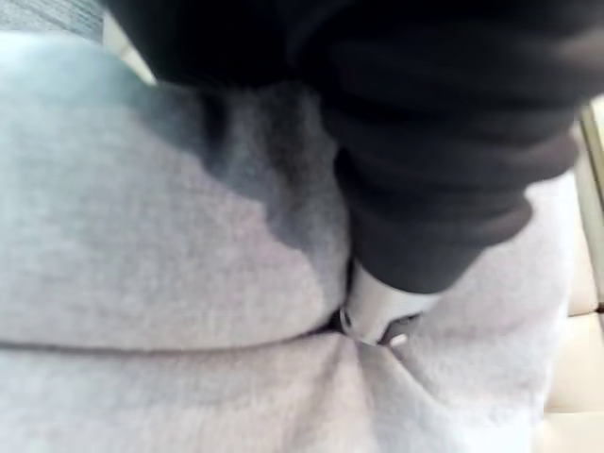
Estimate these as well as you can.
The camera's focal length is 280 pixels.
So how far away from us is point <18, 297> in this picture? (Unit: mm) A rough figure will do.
Approx. 53 mm.
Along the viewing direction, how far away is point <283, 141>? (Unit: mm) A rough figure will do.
Approx. 73 mm.
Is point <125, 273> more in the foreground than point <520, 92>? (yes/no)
No.
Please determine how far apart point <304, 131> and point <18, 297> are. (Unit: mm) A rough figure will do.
Approx. 69 mm.
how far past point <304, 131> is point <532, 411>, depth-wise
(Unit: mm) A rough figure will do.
Approx. 22 mm.
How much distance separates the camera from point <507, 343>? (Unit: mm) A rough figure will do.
Approx. 95 mm.
